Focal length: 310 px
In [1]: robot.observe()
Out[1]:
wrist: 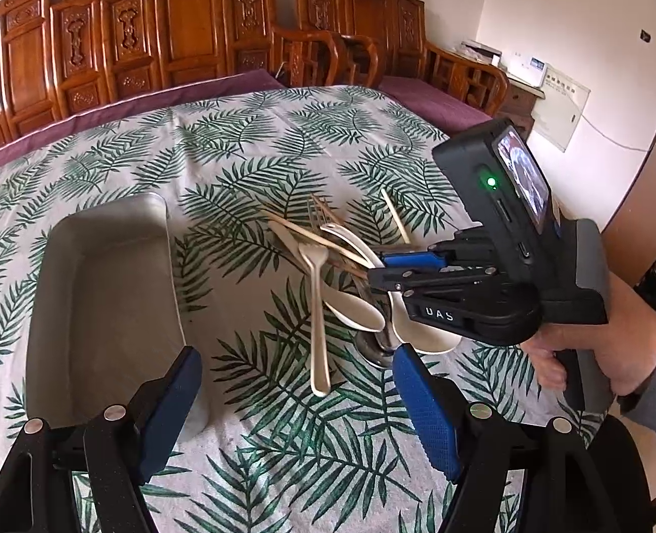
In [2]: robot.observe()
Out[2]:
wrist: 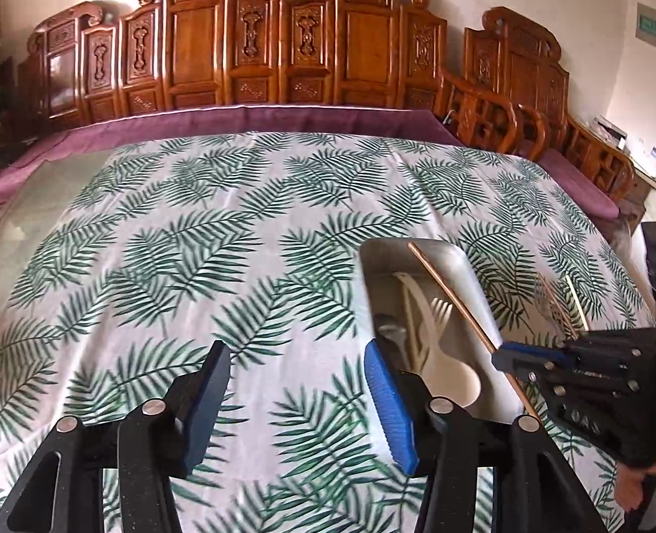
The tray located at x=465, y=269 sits 306 mm from the camera.
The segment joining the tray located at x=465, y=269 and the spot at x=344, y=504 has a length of 250 mm.
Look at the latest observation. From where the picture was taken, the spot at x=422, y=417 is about 74 mm away.
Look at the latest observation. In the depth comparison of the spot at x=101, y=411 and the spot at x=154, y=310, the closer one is the spot at x=101, y=411.
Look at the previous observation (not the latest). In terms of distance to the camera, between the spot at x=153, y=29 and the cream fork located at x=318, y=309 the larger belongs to the spot at x=153, y=29.
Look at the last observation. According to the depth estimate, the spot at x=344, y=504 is 186 mm from the camera.
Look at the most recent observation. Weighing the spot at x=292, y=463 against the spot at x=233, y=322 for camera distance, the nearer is the spot at x=292, y=463.
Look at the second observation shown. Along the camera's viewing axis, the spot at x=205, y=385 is 93 mm out.
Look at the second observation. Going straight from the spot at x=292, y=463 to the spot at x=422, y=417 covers 181 mm.
